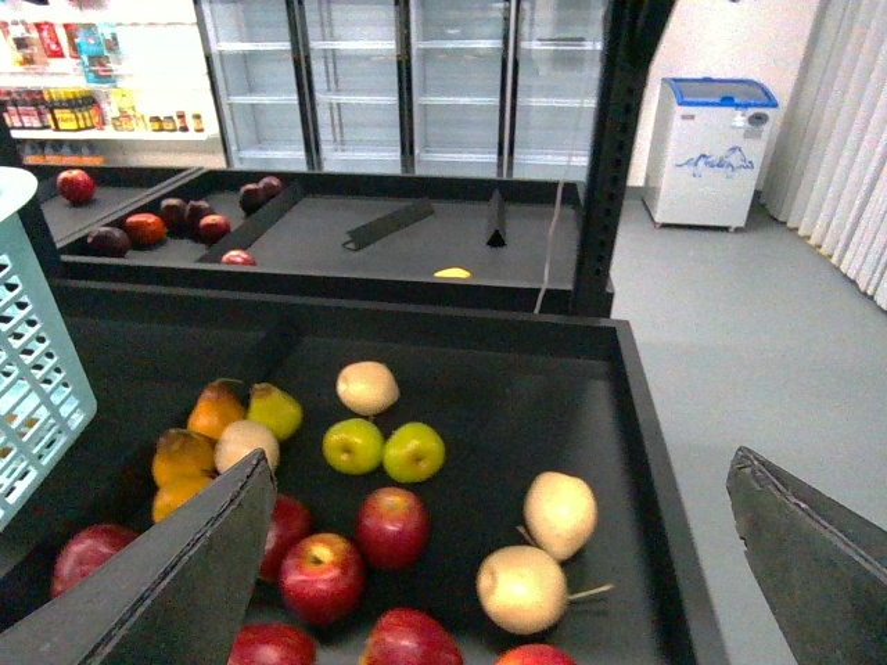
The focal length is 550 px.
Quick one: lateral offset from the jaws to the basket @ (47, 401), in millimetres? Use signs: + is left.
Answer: 304
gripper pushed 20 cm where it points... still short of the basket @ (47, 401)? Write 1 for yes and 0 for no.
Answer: 1
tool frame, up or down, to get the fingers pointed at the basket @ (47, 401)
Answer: down
